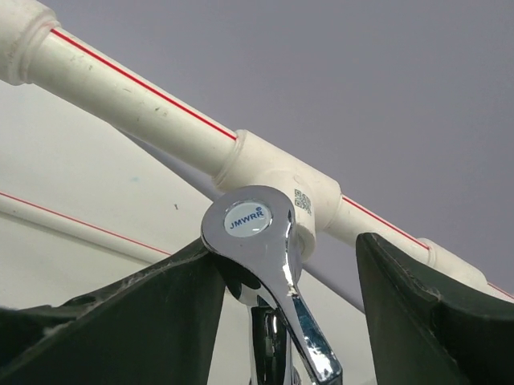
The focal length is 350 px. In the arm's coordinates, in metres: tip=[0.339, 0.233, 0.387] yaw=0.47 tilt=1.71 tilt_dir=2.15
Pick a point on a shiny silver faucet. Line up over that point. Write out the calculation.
Shiny silver faucet: pixel (247, 222)
Going straight down, the gripper lands at: (292, 233)
Error right in the image ~ -0.031 m
Error up in the image ~ -0.026 m (measured parallel to the ground, though from here the point appears above the landing spot)
Image right, in the arm's axes = (cos(yaw), sin(yaw)) = (cos(0.47), sin(0.47)) = (0.892, 0.453)
Image up, in the arm's axes = (-sin(yaw), cos(yaw)) = (-0.453, 0.892)
Move = error right * image right + error up * image up = -0.031 * (0.892, 0.453) + (-0.026) * (-0.453, 0.892) = (-0.016, -0.037) m
Target = tip + move = (0.339, 0.233) + (-0.016, -0.037) = (0.323, 0.196) m
Length of the move = sqrt((-0.016)**2 + (-0.037)**2) = 0.040 m
Lined up already (within 0.02 m)? 0.040 >= 0.02, so no
